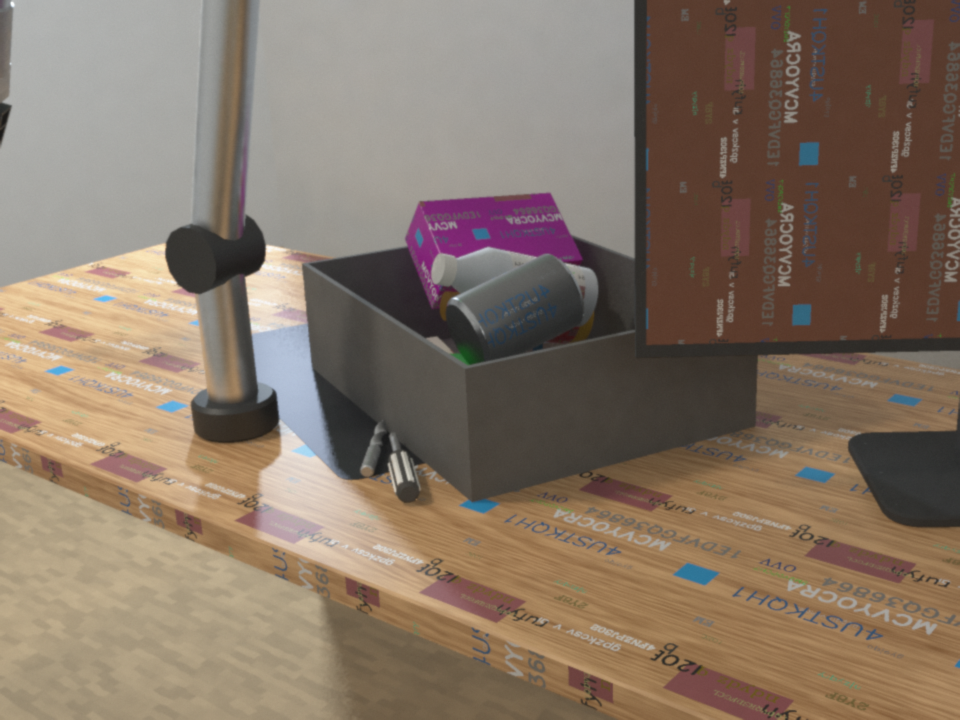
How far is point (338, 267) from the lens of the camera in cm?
134.3

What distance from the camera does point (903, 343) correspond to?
98.6cm

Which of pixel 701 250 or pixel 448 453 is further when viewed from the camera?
pixel 448 453

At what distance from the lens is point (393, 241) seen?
2.00 m

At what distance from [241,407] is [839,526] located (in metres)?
0.56

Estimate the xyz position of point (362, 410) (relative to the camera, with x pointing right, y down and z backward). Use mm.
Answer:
(-119, 51, -1238)

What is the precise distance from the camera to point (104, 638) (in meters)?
2.21

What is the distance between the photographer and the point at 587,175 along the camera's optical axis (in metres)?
1.72

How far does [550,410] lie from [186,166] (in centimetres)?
381.5

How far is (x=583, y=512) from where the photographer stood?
1004mm

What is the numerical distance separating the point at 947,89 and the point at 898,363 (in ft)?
1.45

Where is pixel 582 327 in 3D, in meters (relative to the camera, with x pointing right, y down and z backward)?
(0.108, -0.034, -1.290)

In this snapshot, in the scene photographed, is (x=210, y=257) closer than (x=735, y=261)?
No

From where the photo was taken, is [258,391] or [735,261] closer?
[735,261]

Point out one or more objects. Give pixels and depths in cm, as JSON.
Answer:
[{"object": "screwdriver", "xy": [403, 472], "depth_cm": 104.4}]

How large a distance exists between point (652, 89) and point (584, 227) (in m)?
0.82

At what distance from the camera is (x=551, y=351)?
3.357 ft

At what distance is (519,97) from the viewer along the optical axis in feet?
5.75
